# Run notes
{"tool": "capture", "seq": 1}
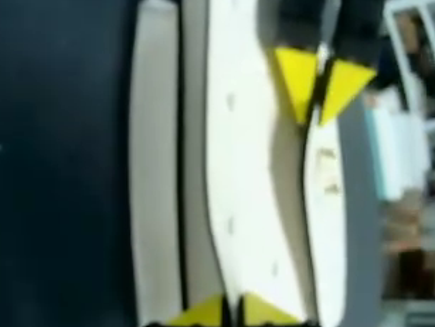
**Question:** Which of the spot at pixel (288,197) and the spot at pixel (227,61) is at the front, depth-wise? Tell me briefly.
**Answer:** Closer: the spot at pixel (227,61)

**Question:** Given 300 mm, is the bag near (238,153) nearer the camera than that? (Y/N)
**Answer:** Y

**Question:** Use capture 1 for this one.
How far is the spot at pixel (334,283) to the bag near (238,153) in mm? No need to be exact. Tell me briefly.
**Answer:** approx 104 mm

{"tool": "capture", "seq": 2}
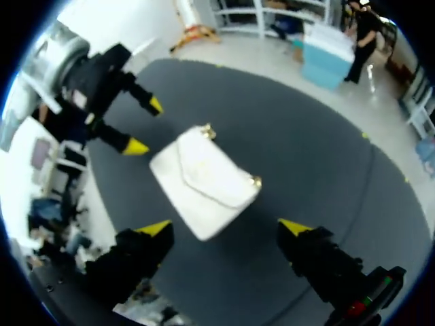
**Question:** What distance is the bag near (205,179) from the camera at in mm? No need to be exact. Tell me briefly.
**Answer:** It's about 256 mm away.

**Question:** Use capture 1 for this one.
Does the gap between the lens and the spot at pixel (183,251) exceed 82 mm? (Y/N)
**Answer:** Y

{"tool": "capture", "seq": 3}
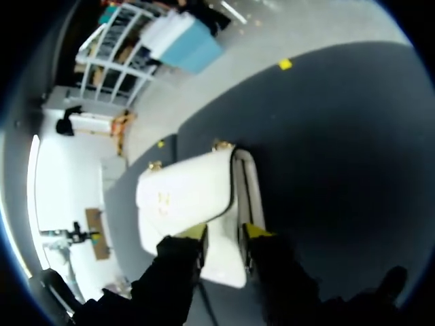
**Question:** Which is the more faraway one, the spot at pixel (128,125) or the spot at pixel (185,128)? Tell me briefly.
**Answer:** I think the spot at pixel (128,125).

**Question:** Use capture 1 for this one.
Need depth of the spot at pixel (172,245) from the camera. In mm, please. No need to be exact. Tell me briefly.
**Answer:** It's 140 mm away.

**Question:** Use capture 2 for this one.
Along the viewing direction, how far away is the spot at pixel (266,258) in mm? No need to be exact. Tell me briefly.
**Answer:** Roughly 238 mm.

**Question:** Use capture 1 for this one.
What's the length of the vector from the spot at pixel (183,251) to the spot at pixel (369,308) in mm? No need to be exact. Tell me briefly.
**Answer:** approx 407 mm

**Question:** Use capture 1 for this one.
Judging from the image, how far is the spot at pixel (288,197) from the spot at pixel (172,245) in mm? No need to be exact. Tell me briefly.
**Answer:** It's about 61 mm.

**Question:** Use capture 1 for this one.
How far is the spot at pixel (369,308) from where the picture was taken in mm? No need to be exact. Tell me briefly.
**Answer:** I'd say 397 mm.

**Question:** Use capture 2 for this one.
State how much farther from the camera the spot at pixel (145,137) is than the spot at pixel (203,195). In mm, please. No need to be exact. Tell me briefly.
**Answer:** by 161 mm

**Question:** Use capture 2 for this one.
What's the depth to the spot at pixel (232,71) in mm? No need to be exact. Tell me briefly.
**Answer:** Roughly 437 mm from the viewpoint.

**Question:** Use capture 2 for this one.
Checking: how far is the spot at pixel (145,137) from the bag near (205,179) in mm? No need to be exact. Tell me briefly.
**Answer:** Approximately 296 mm.

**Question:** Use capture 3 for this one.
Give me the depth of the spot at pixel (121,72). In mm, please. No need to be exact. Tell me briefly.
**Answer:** Depth: 1863 mm.

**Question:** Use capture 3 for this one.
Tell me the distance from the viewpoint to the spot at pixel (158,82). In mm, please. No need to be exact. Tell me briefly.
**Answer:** Its depth is about 2074 mm.

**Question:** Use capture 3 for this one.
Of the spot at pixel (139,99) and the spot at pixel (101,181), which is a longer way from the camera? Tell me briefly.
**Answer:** Farther: the spot at pixel (139,99)

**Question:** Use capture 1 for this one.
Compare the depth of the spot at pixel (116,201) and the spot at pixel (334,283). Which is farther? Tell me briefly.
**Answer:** The spot at pixel (334,283) is further.

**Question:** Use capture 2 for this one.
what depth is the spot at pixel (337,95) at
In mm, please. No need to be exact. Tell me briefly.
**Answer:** Depth: 1243 mm.

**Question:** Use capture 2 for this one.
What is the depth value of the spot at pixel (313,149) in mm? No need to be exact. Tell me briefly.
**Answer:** The camera is 290 mm from the spot at pixel (313,149).

